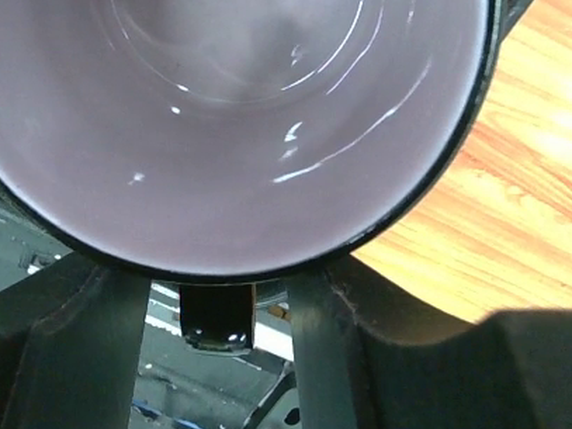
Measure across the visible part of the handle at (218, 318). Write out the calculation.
Physical size ≈ 1.6 cm
Edges: (180, 318), (253, 318)
Apparent size = 253 − 180 = 73 px
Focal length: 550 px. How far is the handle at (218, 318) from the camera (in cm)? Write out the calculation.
Distance = focal length × physical size / apparent size = 550 × 1.6 / 73 = 12.1 cm
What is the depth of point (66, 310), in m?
0.079
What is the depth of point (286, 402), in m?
0.223
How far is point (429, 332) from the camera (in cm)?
6.5
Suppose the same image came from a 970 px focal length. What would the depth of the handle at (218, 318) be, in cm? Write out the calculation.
Distance = focal length × physical size / apparent size = 970 × 1.6 / 73 = 21.3 cm
